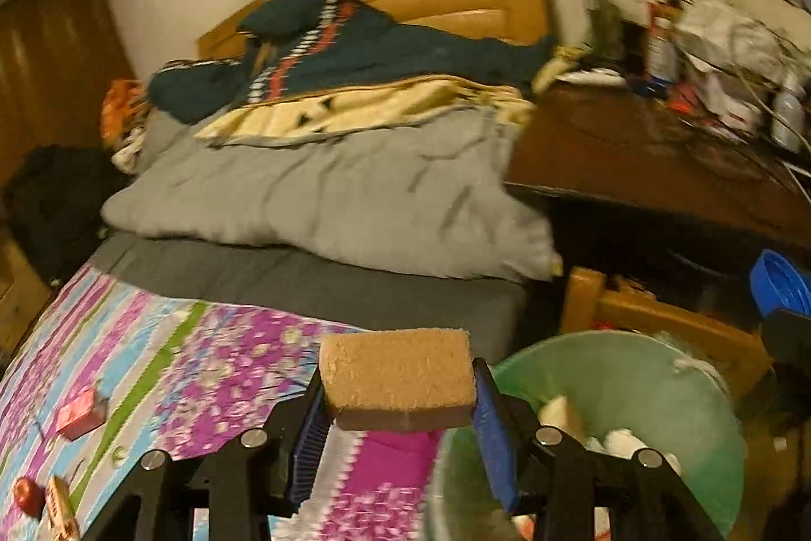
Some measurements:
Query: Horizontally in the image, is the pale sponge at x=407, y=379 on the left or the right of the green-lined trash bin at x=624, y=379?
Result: Left
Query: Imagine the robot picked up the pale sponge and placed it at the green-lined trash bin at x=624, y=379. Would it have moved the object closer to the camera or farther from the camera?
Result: Farther
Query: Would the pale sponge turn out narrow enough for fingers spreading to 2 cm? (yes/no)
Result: No
